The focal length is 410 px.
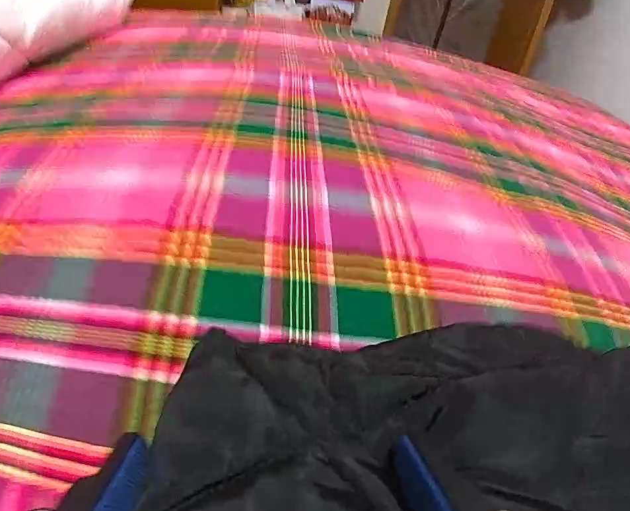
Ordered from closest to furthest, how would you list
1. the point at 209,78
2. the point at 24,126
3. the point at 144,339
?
the point at 144,339
the point at 24,126
the point at 209,78

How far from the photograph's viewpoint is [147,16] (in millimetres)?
780

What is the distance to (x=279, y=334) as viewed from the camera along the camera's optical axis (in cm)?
20.3

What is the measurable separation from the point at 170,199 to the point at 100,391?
146mm

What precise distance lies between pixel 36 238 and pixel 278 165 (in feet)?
0.622

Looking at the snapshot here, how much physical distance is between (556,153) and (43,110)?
701mm

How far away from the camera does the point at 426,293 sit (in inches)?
9.72

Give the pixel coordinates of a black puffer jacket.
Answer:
[573, 436]

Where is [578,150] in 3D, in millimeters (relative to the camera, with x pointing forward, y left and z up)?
(609, -477, 212)

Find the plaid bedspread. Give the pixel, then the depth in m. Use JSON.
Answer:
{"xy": [341, 153], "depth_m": 0.361}

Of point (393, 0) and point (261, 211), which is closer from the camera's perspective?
point (261, 211)

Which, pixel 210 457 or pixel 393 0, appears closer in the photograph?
pixel 210 457

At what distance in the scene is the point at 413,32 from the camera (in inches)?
98.94

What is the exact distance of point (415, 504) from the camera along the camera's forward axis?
8.7 centimetres

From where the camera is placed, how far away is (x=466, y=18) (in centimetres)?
243.3

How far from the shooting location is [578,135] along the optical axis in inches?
26.51

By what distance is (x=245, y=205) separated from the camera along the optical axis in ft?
0.901

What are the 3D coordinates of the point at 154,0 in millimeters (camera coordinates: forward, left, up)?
(1638, 736, 1326)

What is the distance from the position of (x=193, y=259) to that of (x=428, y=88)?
0.541 metres
